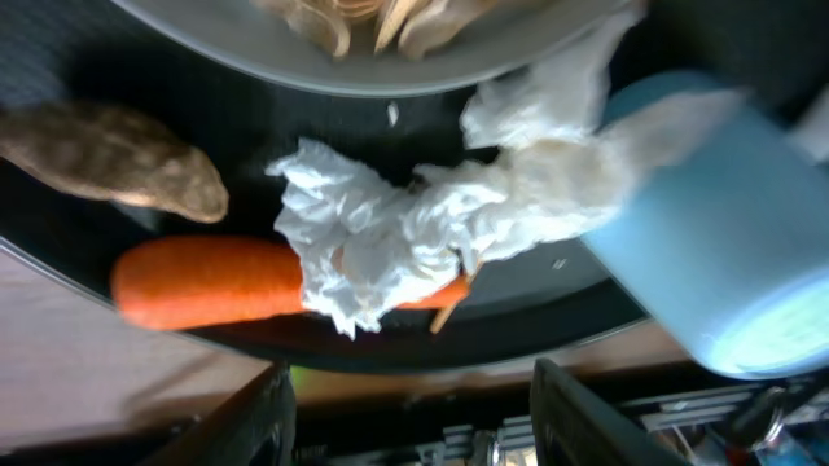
side shift to align with the light blue cup seen at (x=711, y=246) (cm; positive means right): 8.9
left or right the brown scrap seen at (x=117, y=155): left
the orange carrot seen at (x=194, y=282) left or right of hand: left
camera range to the light blue cup seen at (x=711, y=246) (cm): 12.4
the napkins seen at (x=389, y=220) up/down from approach axis (gripper frame) (cm; positive means up): 0.8
the orange carrot seen at (x=194, y=282) camera range (cm): 14.1
